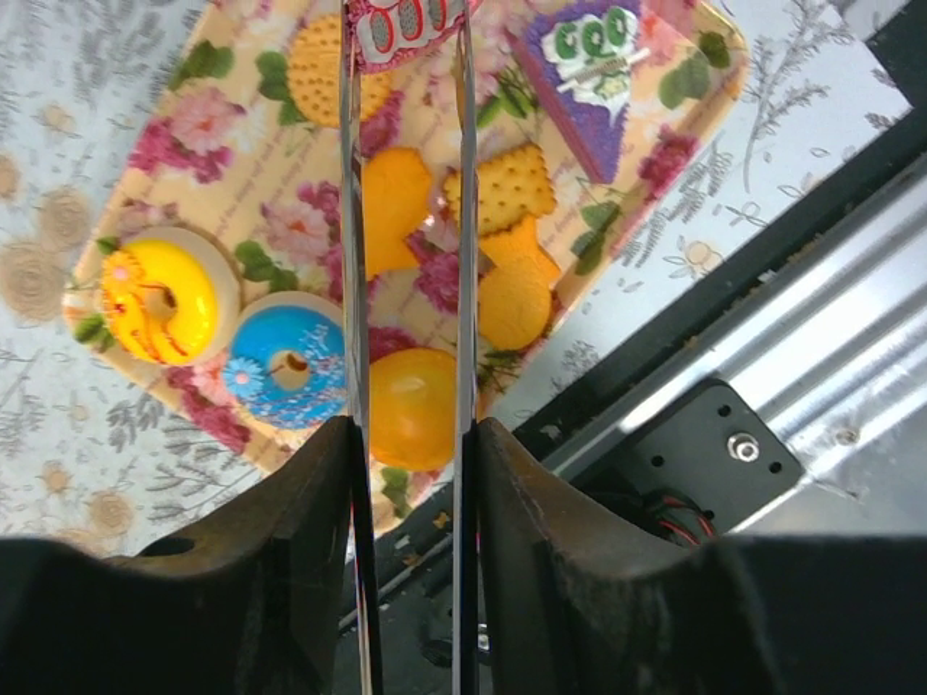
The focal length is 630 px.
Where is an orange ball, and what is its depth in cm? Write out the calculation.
Location: (413, 387)
Opposite edges: (412, 349), (412, 469)
Span in pixels = 469 − 349 = 120 px
Actual span ≈ 6.0 cm
Distance from the camera = focal length × actual span ÷ span in pixels = 630 × 6.0 ÷ 120 = 31.5 cm
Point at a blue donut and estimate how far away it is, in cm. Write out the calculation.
Location: (286, 326)
Opposite edges: (284, 304), (284, 427)
Span in pixels = 427 − 304 = 123 px
Actual span ≈ 6.0 cm
Distance from the camera = focal length × actual span ÷ span in pixels = 630 × 6.0 ÷ 123 = 30.7 cm
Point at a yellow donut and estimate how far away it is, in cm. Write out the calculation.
Location: (161, 303)
Opposite edges: (160, 239), (160, 364)
Span in pixels = 364 − 239 = 125 px
Actual span ≈ 6.0 cm
Distance from the camera = focal length × actual span ÷ span in pixels = 630 × 6.0 ÷ 125 = 30.2 cm
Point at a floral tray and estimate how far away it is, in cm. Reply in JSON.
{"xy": [229, 177], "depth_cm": 30.7}
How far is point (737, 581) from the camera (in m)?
0.034
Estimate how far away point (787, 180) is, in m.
0.282
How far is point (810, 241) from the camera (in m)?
0.303
